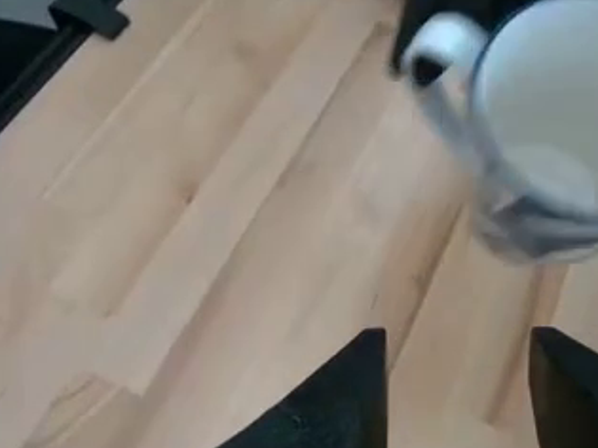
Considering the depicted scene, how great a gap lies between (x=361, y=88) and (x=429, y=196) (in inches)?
4.52

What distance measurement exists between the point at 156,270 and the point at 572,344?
38.6cm

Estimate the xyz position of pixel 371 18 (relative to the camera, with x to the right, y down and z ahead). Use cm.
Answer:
(6.7, -18.6, 55.7)

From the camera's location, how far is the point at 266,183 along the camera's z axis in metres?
0.481

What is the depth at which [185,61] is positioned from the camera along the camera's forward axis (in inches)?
20.99

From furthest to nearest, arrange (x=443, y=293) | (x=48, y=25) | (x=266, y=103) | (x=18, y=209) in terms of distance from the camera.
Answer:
1. (x=48, y=25)
2. (x=266, y=103)
3. (x=18, y=209)
4. (x=443, y=293)

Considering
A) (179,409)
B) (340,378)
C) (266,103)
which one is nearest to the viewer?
(340,378)

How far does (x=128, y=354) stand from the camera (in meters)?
0.424

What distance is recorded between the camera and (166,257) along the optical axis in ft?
1.492

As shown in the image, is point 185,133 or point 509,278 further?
point 185,133

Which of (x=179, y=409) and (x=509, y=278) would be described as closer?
(x=179, y=409)

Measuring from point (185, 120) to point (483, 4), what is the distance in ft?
1.055

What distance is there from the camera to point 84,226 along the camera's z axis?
1.529 ft

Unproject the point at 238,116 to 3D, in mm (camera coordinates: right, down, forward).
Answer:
(-45, -85, 508)

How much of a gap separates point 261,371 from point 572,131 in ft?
0.925

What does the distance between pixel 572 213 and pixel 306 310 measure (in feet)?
0.898

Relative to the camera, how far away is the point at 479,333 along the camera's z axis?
16.69 inches

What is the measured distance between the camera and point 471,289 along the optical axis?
439 mm

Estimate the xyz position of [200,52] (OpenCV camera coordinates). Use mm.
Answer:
(-78, -143, 537)

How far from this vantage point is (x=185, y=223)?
46.7cm

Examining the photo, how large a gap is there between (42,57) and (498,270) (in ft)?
1.304

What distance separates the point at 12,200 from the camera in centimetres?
47.6

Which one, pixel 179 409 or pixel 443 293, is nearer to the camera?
pixel 179 409
